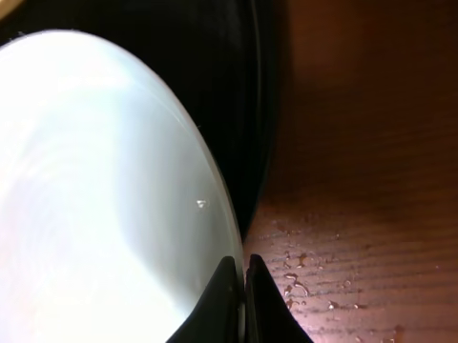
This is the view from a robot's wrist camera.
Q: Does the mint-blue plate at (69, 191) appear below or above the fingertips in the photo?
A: Above.
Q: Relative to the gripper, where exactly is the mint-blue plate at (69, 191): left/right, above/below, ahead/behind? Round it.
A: Left by 7 cm; up by 1 cm; forward by 4 cm.
